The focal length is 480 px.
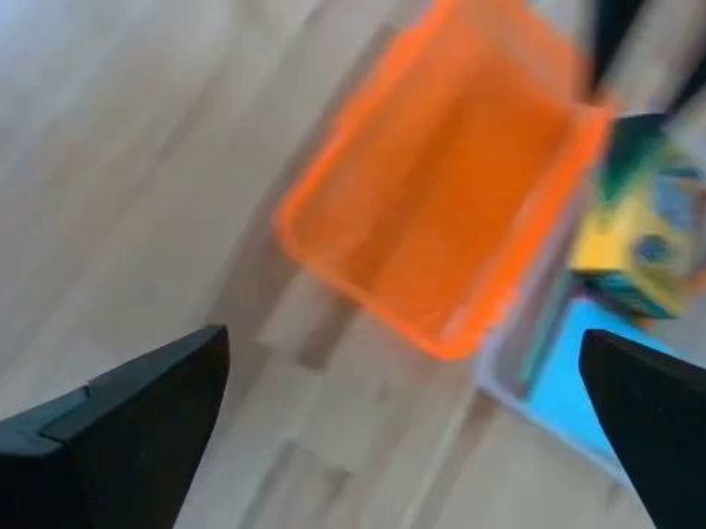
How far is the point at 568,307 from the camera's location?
299 mm

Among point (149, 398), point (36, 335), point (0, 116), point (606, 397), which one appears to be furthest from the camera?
point (0, 116)

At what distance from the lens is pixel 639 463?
0.09m

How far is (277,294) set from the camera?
289 millimetres

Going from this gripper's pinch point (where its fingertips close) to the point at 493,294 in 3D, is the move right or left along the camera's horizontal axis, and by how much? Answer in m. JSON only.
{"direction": "right", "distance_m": 0.075}

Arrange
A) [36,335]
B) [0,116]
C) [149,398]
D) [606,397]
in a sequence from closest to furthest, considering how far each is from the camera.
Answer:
[149,398]
[606,397]
[36,335]
[0,116]

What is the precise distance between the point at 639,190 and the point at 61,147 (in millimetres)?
344

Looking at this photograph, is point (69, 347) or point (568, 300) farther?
point (568, 300)

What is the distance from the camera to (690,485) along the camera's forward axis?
0.243ft

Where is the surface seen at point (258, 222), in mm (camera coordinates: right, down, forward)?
(-58, -26, 295)

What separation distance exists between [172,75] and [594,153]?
0.29 metres

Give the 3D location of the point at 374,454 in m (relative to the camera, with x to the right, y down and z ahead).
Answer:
(0.013, 0.112, 0.277)

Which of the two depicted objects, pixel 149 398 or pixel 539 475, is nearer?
pixel 149 398

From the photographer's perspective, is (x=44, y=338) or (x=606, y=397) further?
(x=44, y=338)

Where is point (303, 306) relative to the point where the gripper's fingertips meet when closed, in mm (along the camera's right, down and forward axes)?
(-44, 5, 180)

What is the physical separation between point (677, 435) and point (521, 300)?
0.754 ft

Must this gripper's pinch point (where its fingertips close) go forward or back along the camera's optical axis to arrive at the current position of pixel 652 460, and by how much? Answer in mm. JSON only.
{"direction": "back", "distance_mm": 27}

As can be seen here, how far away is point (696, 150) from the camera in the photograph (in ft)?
1.10

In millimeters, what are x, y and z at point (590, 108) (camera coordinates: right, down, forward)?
(170, -112, 333)

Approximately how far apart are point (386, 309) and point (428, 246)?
0.05m

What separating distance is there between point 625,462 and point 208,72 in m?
0.31

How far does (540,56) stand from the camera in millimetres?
336

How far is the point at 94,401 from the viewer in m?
0.07

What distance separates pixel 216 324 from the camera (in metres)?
0.28

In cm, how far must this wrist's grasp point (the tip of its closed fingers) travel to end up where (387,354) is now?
18.3

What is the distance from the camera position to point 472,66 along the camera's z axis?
0.33 m

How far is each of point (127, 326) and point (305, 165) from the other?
14.3 centimetres
